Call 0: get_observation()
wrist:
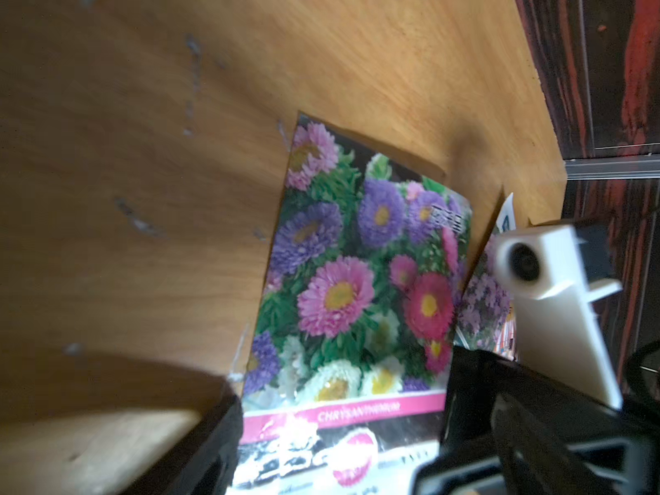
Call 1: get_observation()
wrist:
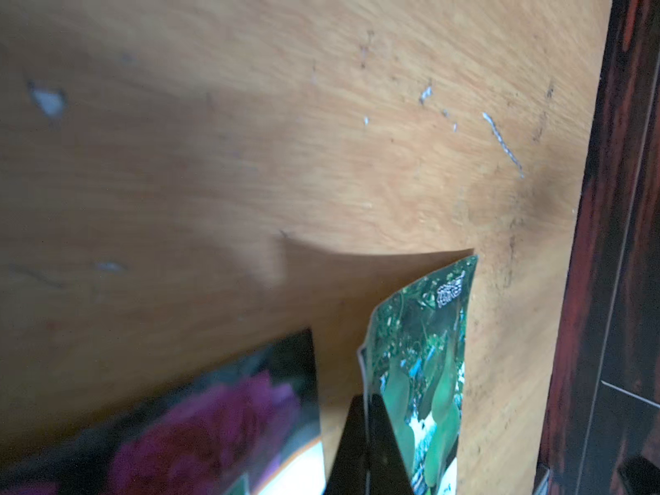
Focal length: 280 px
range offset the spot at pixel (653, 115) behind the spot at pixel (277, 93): 18 centimeters
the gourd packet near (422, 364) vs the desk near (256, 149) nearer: the desk
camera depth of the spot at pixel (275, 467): 9 centimeters
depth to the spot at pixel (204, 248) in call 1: 7 centimeters
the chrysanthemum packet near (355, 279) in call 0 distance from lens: 13 centimeters
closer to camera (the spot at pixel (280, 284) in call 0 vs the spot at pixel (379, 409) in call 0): the spot at pixel (280, 284) in call 0
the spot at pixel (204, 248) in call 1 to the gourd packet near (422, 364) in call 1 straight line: 10 centimeters
